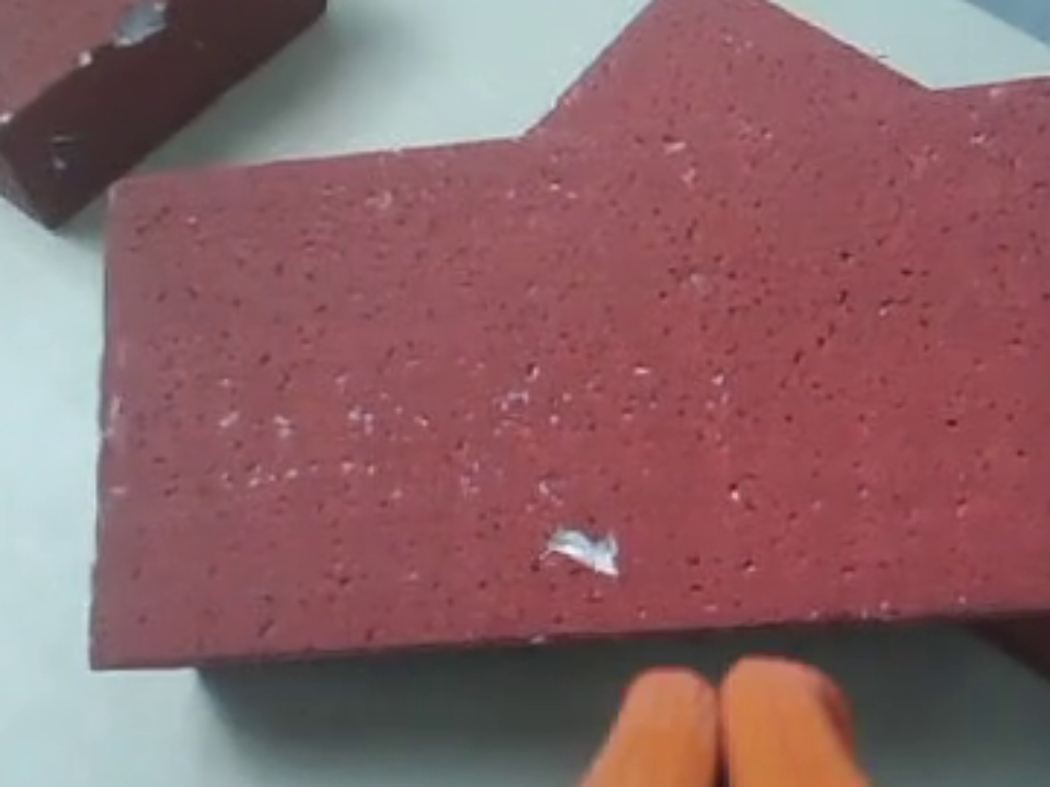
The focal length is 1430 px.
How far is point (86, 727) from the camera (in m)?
0.368
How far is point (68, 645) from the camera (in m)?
0.379
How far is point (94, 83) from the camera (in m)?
0.418
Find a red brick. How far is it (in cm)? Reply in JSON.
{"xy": [818, 374], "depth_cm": 31.8}
